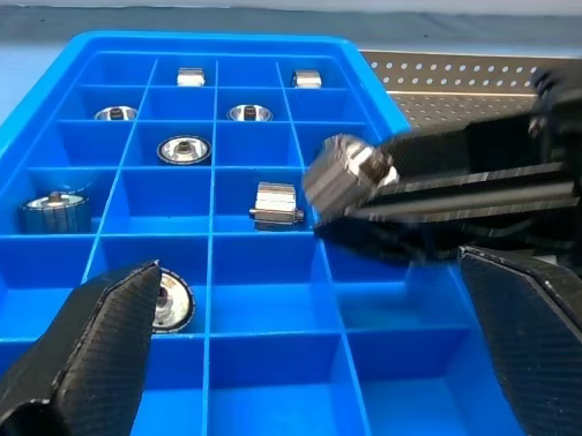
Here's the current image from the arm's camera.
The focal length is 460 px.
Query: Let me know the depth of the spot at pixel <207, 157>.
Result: About 10.6 inches.
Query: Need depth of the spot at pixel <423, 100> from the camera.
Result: About 20.3 inches.
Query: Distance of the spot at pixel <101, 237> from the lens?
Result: About 7.7 inches.
